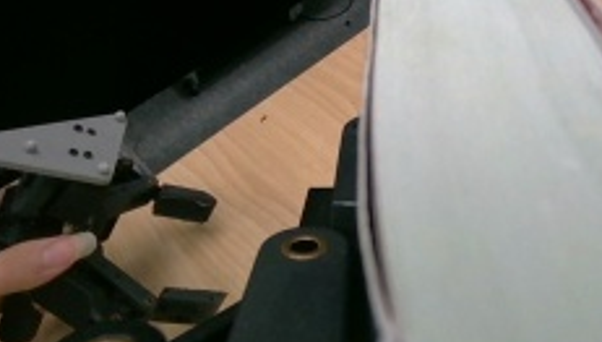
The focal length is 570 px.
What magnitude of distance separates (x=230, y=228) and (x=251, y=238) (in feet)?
0.08

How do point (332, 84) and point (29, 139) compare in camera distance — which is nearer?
point (29, 139)

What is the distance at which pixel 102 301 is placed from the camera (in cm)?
33.4

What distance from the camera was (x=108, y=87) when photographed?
4.866 ft

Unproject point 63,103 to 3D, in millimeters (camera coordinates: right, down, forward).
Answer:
(-554, -166, 1434)

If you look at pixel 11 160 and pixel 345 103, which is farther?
pixel 345 103

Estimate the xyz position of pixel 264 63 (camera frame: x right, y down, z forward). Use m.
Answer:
(-0.106, -0.329, 1.749)

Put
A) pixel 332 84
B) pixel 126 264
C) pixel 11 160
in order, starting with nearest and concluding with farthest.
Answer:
pixel 11 160, pixel 126 264, pixel 332 84

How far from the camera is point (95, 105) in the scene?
149.3cm

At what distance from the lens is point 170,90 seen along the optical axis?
5.919 ft

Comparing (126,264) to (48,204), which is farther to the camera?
(126,264)

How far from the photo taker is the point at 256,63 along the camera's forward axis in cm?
176.0

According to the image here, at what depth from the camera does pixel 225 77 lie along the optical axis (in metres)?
1.76

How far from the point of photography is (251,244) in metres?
0.42

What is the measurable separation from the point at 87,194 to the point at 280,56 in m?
1.46

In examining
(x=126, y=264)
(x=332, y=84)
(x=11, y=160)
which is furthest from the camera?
(x=332, y=84)

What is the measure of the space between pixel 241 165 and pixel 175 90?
4.518 ft

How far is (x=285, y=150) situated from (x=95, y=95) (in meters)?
1.13

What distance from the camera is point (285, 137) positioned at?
0.49 metres

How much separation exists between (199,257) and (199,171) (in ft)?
0.31

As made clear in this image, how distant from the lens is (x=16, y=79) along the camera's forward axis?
133.1cm

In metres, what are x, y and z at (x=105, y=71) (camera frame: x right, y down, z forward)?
(-0.470, -0.246, 1.456)

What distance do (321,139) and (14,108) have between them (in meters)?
1.11
